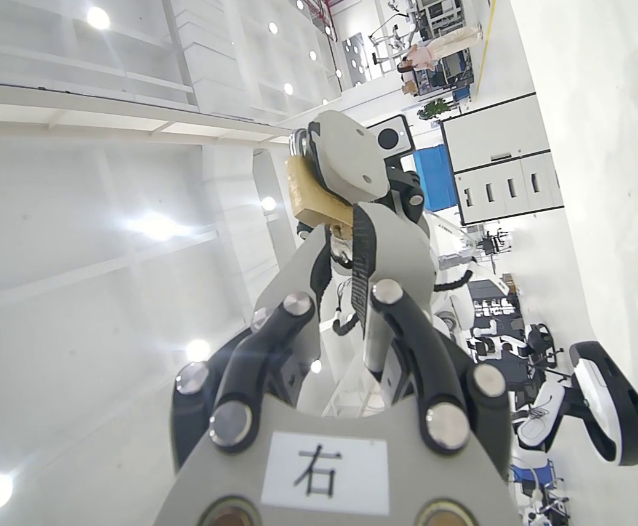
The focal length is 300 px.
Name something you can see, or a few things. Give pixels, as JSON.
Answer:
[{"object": "padlock", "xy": [312, 195]}, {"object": "small key", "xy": [337, 230]}]

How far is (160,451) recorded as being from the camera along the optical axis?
4.241m

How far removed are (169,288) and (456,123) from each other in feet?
12.607

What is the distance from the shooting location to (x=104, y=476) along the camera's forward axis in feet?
12.092

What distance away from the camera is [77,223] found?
3.185 meters

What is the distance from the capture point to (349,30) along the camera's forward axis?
6.117m

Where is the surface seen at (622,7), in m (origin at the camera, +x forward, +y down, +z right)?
(0.149, -0.171, 0.209)

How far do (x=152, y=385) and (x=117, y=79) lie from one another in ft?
12.964

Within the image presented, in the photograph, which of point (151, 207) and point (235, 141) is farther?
point (235, 141)

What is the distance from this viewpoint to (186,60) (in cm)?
396.0

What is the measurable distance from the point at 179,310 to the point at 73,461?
1997 millimetres

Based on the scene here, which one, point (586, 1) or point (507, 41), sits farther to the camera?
point (507, 41)

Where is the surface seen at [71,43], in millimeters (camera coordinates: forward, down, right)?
(2982, -2548, -2955)

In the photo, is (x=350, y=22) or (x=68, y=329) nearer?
(x=68, y=329)

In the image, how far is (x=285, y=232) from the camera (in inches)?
210.83

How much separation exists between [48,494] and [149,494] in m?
1.379

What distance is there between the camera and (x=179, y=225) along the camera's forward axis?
160.13 inches

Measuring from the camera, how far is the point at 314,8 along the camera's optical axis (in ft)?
20.250
